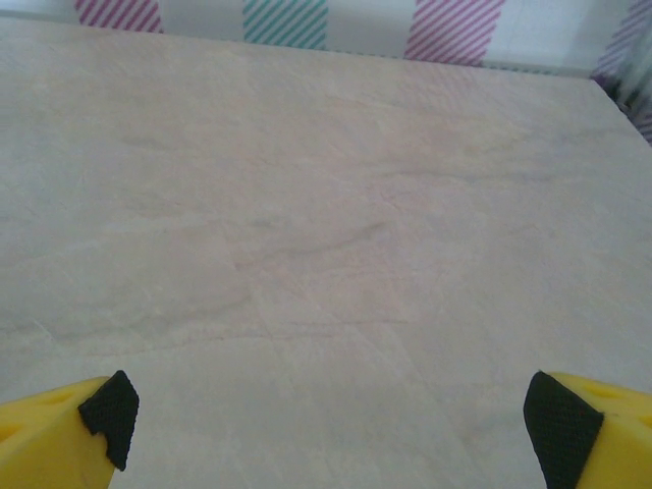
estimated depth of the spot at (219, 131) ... 30 centimetres
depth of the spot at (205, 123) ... 31 centimetres
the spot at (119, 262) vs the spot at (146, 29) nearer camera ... the spot at (119, 262)
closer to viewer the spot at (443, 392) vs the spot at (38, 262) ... the spot at (443, 392)
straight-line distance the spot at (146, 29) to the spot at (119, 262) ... 33 centimetres
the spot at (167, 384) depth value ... 17 centimetres
